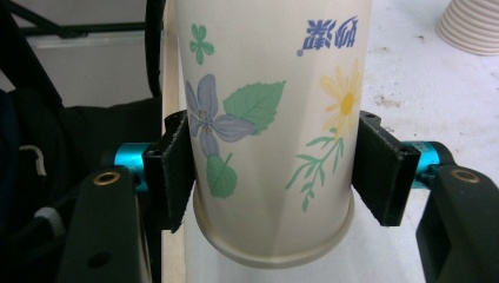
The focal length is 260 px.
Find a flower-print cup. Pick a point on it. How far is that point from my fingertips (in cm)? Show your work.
Where the fingertips would meet: at (269, 156), depth ~ 11.2 cm
Flower-print cup: at (272, 53), depth ~ 6.2 cm
Ahead = object depth - fingertip depth = 6.2 - 11.2 = -5.0 cm
Right of the fingertips ~ -0.3 cm
Down from the fingertips ~ -2.8 cm
Total distance = sqrt(ahead**2 + right**2 + down**2) = sqrt((-5.0)**2 + (-0.3)**2 + (-2.8)**2) = 5.7 cm
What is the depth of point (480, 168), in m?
0.183
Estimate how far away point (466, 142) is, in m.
0.196
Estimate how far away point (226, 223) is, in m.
0.085
